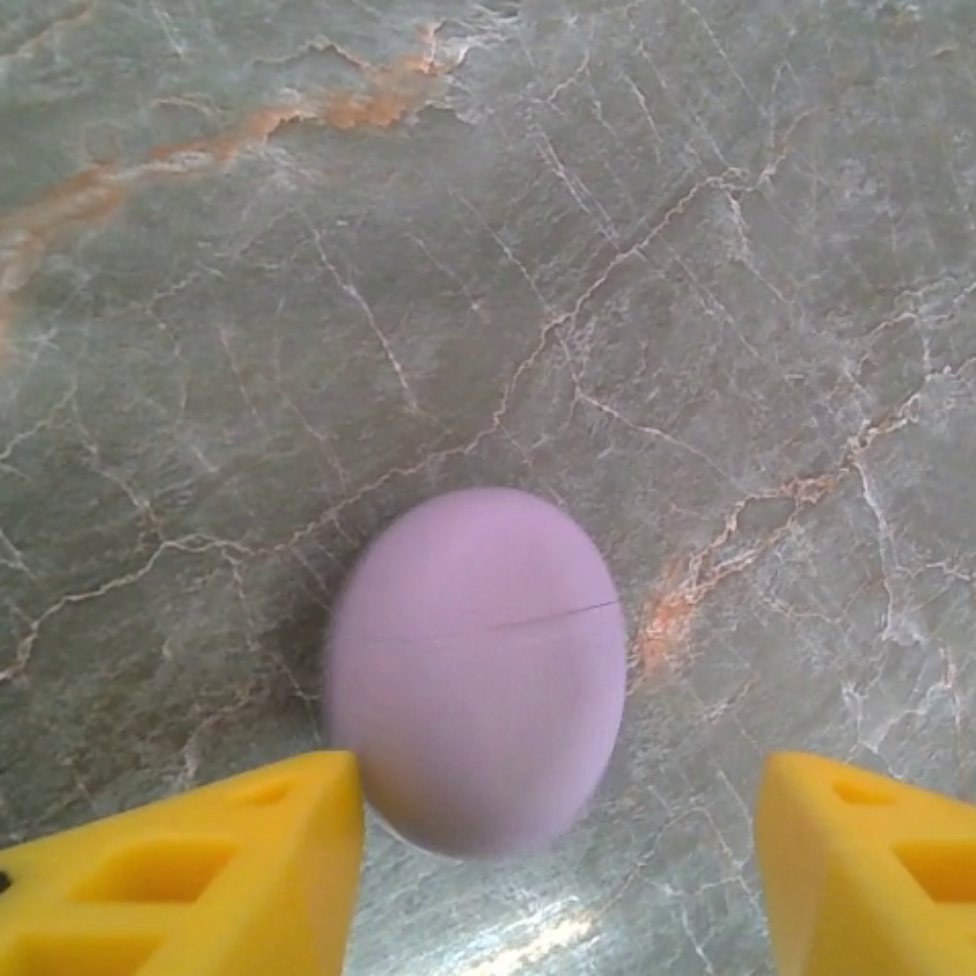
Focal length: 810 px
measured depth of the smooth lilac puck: 10cm.
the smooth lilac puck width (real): 4cm.
